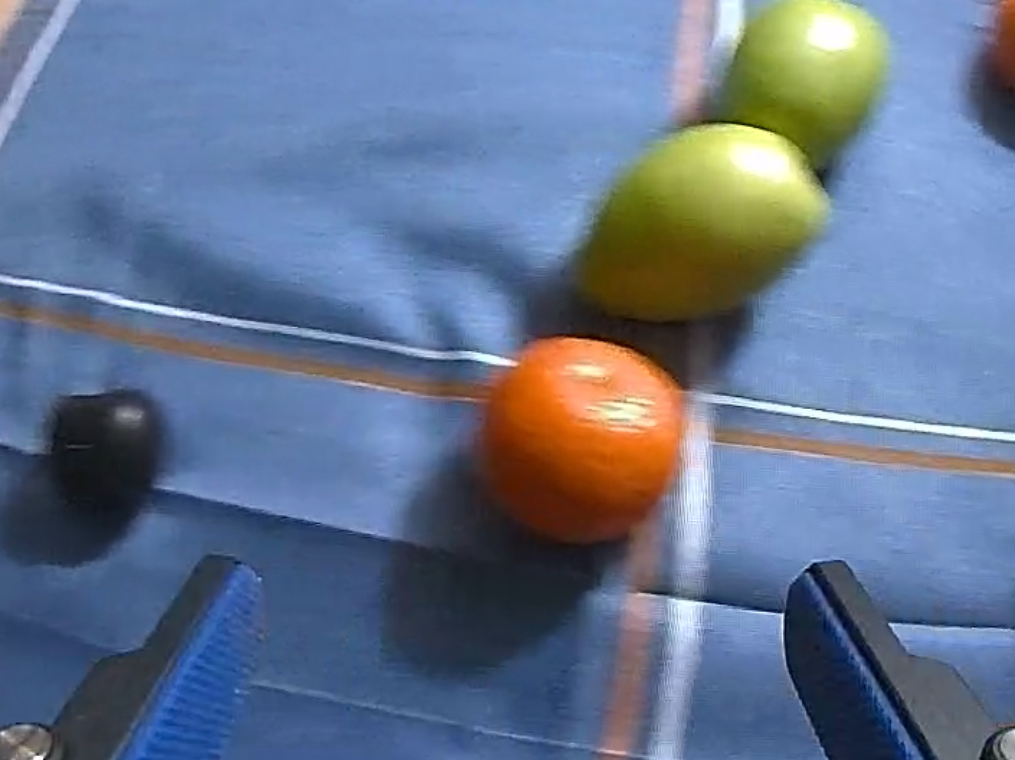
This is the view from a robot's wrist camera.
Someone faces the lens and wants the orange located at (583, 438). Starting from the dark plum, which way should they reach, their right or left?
Left.
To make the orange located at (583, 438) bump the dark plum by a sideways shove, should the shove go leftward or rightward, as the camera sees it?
Leftward.
